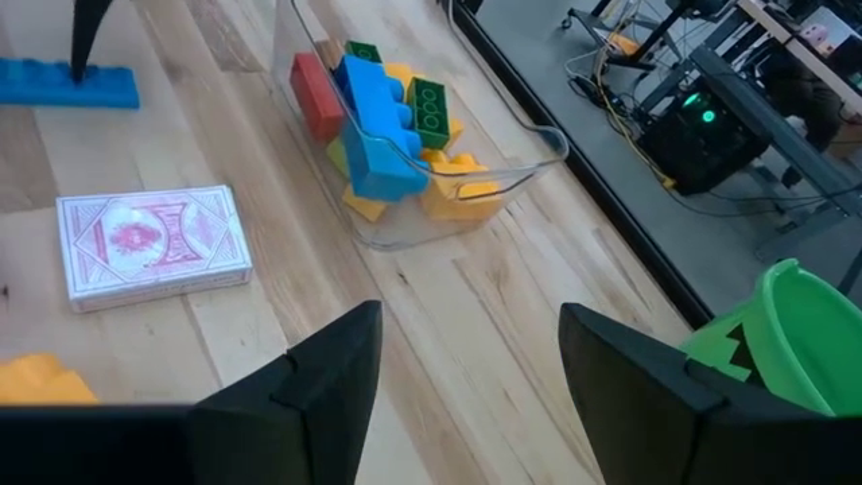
If the white-and-red card pack were picked up and set down right beside the green brick near column 426, row 93, would it have moved mostly away from the camera or toward the camera?
=> Away from the camera
If you had to point to where the white-and-red card pack is, would you point left or right of centre?
=> Left
Reading the picture like a line of English text, which of the big blue brick near column 384, row 177 or the white-and-red card pack would you reach last?
=> The big blue brick
If the true camera distance of the white-and-red card pack were mistakenly recorded as the distance of the green brick near column 426, row 93, would the recorded value for the green brick near column 426, row 93 be too low or too high?
=> Too low
From the camera's view, to sweep the big blue brick near column 384, row 177 away from the gripper, do you sweep to the right?
=> No
